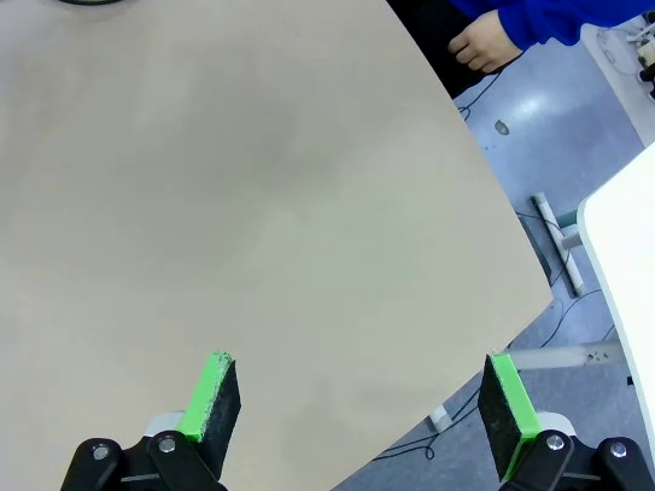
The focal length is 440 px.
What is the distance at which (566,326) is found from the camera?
5.634 feet

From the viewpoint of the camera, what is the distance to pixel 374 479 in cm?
122.8

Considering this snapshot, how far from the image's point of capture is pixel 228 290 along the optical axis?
1.107 ft

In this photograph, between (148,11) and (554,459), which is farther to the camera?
(148,11)

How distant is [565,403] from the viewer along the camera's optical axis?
5.130ft

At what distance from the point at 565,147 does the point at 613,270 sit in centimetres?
182.1

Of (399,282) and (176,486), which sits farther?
(399,282)

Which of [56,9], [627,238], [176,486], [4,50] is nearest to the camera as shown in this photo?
[176,486]

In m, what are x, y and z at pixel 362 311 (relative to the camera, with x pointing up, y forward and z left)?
(-0.057, 0.374, -0.030)

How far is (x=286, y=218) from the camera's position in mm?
371

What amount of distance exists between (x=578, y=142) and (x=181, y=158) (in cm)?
240.8

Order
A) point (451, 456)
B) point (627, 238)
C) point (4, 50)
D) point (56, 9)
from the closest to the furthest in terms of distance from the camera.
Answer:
point (4, 50), point (56, 9), point (627, 238), point (451, 456)

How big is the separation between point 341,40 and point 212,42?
144 millimetres

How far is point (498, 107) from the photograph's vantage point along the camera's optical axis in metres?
1.918

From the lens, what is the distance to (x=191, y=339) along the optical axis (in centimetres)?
31.7

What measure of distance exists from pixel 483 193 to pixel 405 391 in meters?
0.234

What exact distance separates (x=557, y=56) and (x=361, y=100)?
2602mm

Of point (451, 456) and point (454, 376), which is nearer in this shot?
point (454, 376)

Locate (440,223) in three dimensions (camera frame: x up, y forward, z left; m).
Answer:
(0.022, 0.431, -0.114)

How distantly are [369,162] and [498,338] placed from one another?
0.729ft

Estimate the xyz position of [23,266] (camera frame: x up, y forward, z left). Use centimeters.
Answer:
(-1.3, 28.0, 23.4)

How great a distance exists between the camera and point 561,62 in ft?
7.668

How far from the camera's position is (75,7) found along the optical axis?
0.346 m
